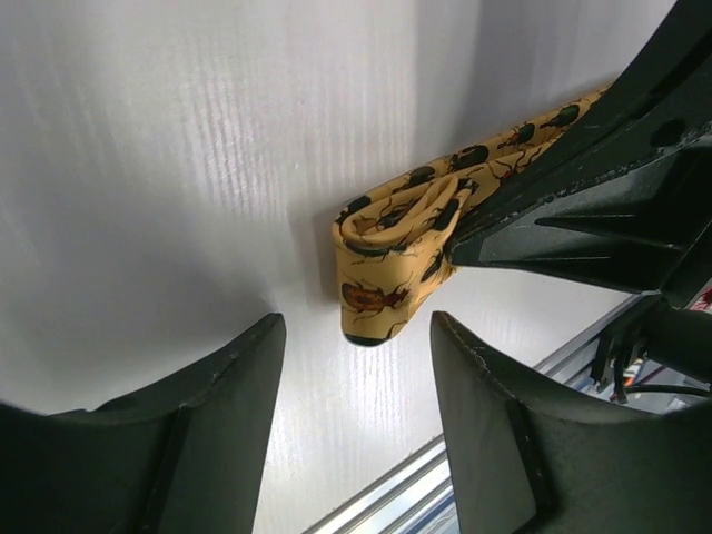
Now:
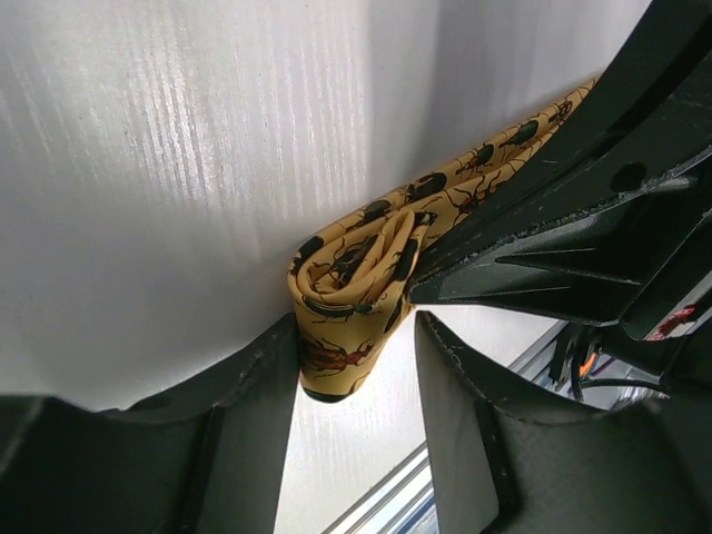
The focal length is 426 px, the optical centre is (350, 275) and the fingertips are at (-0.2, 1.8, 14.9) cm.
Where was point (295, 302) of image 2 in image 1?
[336, 246]
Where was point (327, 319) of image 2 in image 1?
[366, 258]
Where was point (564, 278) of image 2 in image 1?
[603, 246]
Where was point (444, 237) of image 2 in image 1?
[486, 201]
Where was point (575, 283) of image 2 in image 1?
[615, 252]
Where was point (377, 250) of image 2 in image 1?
[420, 207]
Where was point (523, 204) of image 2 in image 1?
[563, 165]
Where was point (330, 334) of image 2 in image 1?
[369, 275]
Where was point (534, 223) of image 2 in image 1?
[574, 181]
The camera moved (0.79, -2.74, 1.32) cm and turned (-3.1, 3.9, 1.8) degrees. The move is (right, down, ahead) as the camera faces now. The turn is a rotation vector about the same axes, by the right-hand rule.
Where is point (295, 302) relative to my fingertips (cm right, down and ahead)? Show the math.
Same point in image 1: (336, 246)
Lens distortion: small
Without the rotation = (336, 246) rotated by (3.1, -3.9, -1.8) degrees = (305, 223)
Shift in y = 223 - 302 = -79 px
Pixels from centre = 223 - 275 = -52 px
Depth = (focal length × move down - pixels from centre × move ahead) / shift = (426 × (-2.74) - (-52) × 1.32) / (-79) = (-1167.24 - (-68.64)) / (-79) = -1098.6 / (-79) = 13.9 cm
Right of the camera = (x - centre x) × depth / focal length = (295 - 350) × 13.9 / 426 = -1.8 cm
Down from the camera = (y - centre y) × depth / focal length = (302 - 275) × 13.9 / 426 = 0.9 cm
From the fingertips = (right, down, depth) - fingertips = (-1.8, 0.9, 13.9) - (-0.2, 1.8, 14.9) = (-1.6, -0.9, -1.0) cm
Between the fingers? maybe
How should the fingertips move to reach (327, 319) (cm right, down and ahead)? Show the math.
Same point in image 1: (366, 258)
Lens distortion: small
Without the rotation = (366, 258) rotated by (3.1, -3.9, -1.8) degrees = (336, 235)
Shift in y = 235 - 319 = -84 px
Pixels from centre = 235 - 275 = -40 px
Depth = (focal length × move down - pixels from centre × move ahead) / shift = (426 × (-2.74) - (-40) × 1.32) / (-84) = (-1167.24 - (-52.8)) / (-84) = -1114.44 / (-84) = 13.3 cm
Right of the camera = (x - centre x) × depth / focal length = (327 - 350) × 13.3 / 426 = -0.7 cm
Down from the camera = (y - centre y) × depth / focal length = (319 - 275) × 13.3 / 426 = 1.4 cm
From the fingertips = (right, down, depth) - fingertips = (-0.7, 1.4, 13.3) - (-0.2, 1.8, 14.9) = (-0.5, -0.4, -1.6) cm
Between the fingers? maybe
